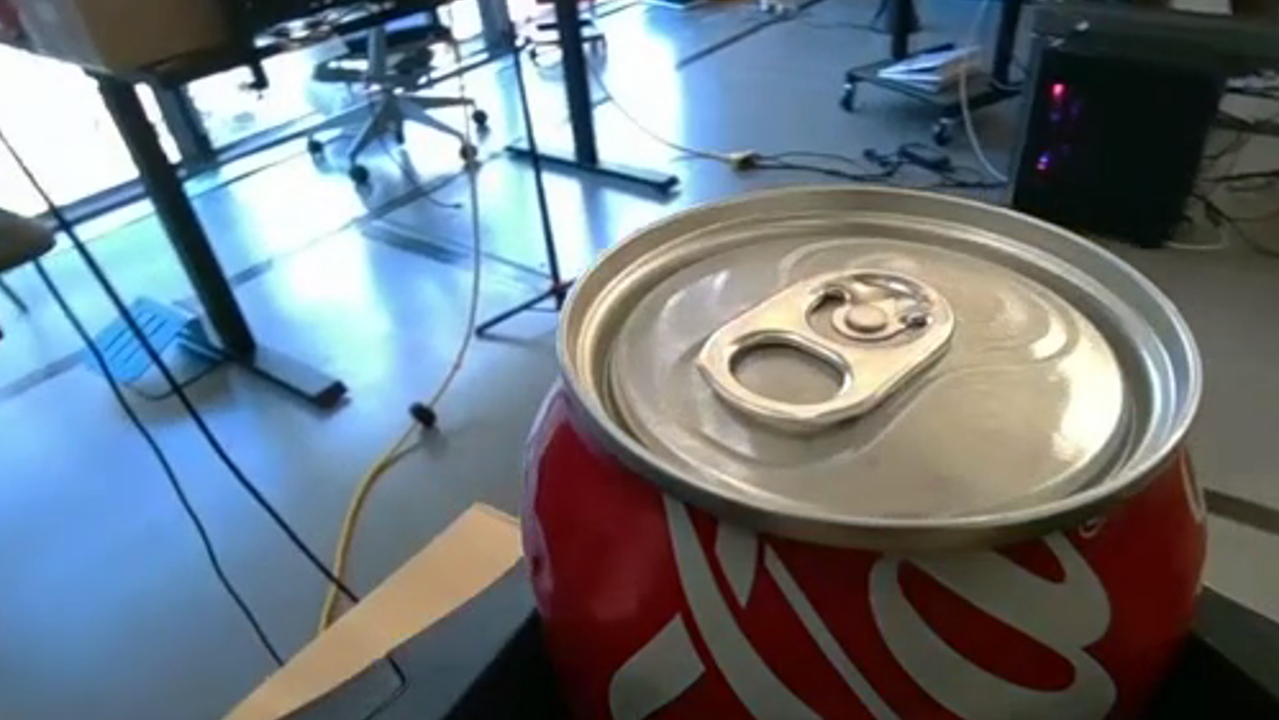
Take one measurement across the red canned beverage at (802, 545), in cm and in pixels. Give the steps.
Actual size ~ 5.8 cm
Edge pixels: (526, 545), (1203, 545)
Size in pixels = 1203 - 526 = 677 px
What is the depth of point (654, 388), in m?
0.07
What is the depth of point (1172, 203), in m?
2.38
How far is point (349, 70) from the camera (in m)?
2.88
